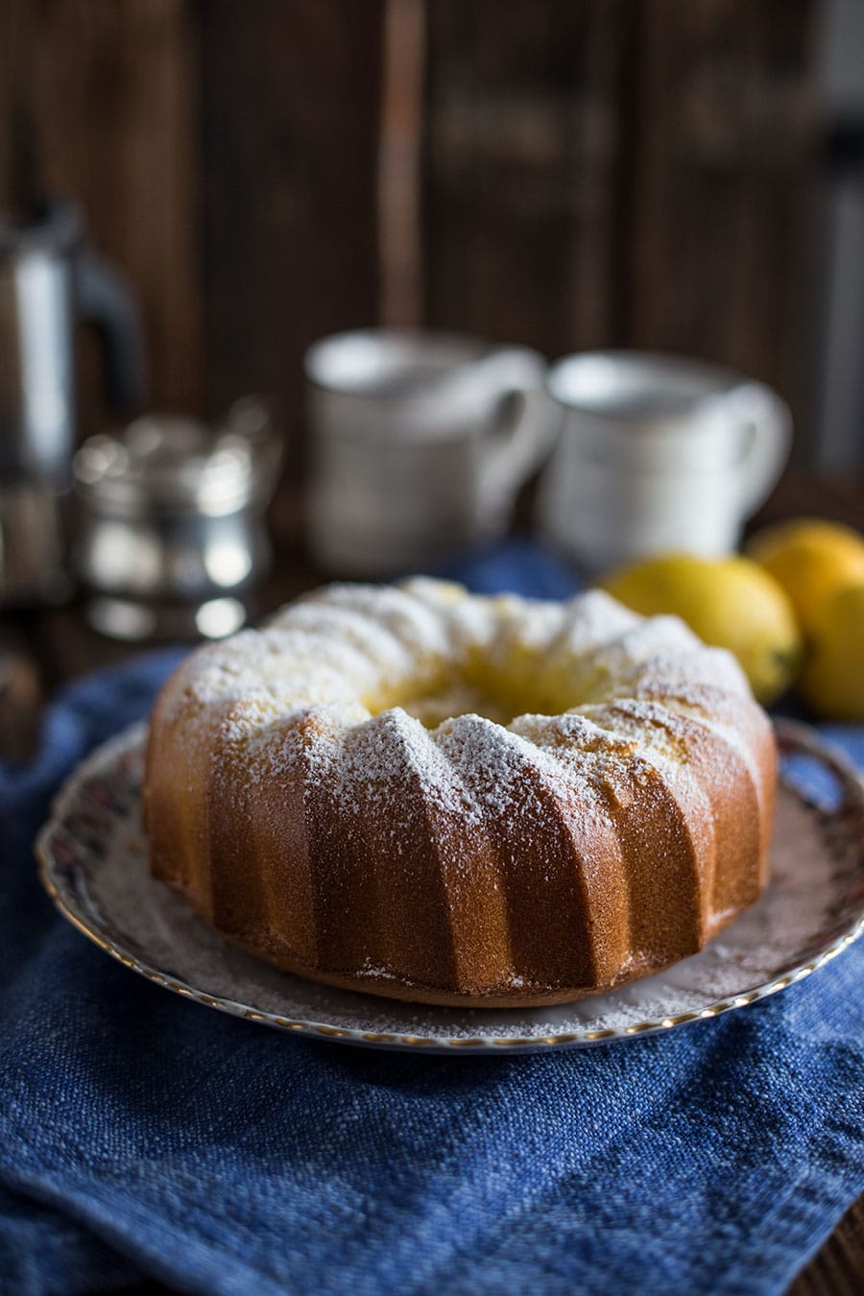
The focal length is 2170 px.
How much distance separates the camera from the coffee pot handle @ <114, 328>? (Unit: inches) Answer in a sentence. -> The coffee pot handle @ <114, 328> lies at roughly 41.9 in from the camera.
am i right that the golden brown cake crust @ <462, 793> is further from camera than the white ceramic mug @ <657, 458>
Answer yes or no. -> No
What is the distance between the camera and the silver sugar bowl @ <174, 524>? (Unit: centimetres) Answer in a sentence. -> From where the picture was taken, the silver sugar bowl @ <174, 524> is about 97.4 cm away.
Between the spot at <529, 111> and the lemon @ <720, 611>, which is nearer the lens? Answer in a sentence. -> Comparing how far the lemon @ <720, 611> and the spot at <529, 111> are from the camera, the nearer is the lemon @ <720, 611>.
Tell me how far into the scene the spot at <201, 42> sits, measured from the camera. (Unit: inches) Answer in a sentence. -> The spot at <201, 42> has a depth from the camera of 50.9 in.
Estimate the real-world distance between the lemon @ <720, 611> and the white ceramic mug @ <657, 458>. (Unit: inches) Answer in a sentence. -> A straight line from the lemon @ <720, 611> to the white ceramic mug @ <657, 458> would be 5.3 in long.
